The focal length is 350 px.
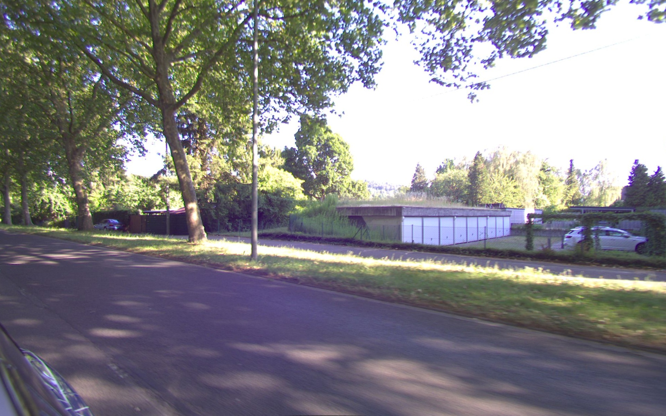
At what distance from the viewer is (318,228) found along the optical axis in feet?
68.9

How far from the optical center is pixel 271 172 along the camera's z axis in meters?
33.0

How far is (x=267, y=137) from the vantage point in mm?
29279

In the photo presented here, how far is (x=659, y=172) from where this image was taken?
44.7 meters

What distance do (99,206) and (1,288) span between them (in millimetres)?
49033

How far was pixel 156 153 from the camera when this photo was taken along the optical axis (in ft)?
75.3

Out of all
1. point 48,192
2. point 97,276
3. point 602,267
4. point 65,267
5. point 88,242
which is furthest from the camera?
point 48,192

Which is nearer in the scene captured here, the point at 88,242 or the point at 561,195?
the point at 88,242

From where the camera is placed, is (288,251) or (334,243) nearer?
(288,251)

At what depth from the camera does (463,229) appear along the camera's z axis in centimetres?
2852

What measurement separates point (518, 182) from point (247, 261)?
68538 millimetres

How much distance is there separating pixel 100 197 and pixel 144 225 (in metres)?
21.1

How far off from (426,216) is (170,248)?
16.1 m

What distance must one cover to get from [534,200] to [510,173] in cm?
970

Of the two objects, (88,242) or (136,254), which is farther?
(88,242)

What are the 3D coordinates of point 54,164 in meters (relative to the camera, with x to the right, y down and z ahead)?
(-26.57, -3.96, 33.61)

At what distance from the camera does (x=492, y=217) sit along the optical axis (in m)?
34.3

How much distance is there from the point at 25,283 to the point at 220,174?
71.6 ft

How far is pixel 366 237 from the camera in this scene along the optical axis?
752 inches

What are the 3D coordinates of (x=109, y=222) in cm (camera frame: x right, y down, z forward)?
(-2161, 146, 3431)

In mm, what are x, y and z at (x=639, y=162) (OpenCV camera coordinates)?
(41231, -5761, 45733)

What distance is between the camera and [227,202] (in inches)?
1011

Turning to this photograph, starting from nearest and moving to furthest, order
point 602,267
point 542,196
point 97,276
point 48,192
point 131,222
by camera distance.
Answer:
1. point 97,276
2. point 602,267
3. point 131,222
4. point 48,192
5. point 542,196
